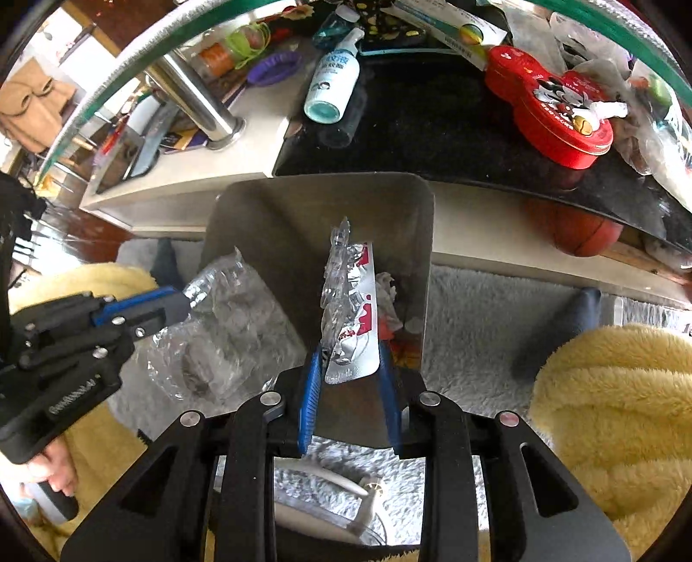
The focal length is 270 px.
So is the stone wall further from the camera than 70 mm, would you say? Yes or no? Not found
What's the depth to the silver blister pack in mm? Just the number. 118
